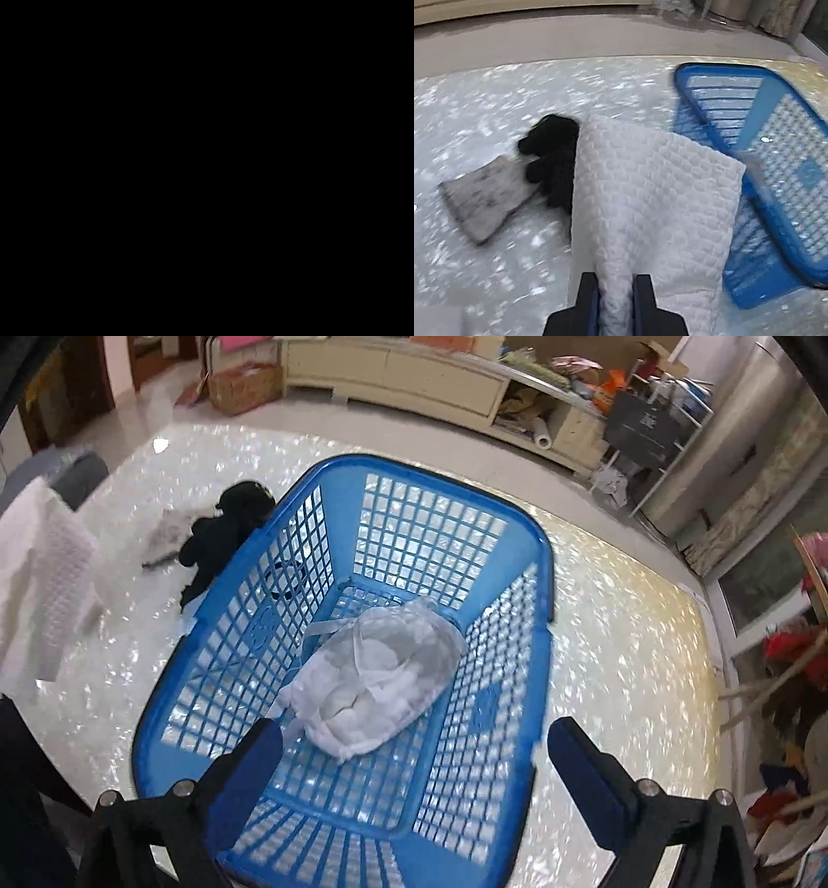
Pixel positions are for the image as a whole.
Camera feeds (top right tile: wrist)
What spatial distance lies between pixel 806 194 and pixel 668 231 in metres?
0.34

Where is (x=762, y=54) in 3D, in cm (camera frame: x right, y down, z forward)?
(83.2, -67.8, 181.7)

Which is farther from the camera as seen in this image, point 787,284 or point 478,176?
point 478,176

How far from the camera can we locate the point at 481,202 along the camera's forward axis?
34.1cm

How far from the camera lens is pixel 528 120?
44.9 centimetres

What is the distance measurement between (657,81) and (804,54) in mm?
2001

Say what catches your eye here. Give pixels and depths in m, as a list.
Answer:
- grey cloth [489, 202]: 0.343 m
- black glove [555, 159]: 0.350 m
- white quilted cloth [654, 203]: 0.114 m

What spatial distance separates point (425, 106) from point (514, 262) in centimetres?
28.3

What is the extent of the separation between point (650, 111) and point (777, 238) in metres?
0.31

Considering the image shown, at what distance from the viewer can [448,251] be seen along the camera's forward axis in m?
0.31

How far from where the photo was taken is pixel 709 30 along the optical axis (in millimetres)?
1832

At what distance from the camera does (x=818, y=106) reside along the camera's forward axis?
64.4 cm

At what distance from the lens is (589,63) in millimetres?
564

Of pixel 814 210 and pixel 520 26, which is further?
pixel 520 26

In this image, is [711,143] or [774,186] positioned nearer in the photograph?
[711,143]

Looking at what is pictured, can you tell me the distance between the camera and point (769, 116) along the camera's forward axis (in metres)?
0.42

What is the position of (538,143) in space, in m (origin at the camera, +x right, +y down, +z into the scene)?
(-0.091, -0.027, 0.370)

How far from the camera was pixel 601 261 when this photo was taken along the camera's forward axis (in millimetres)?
109
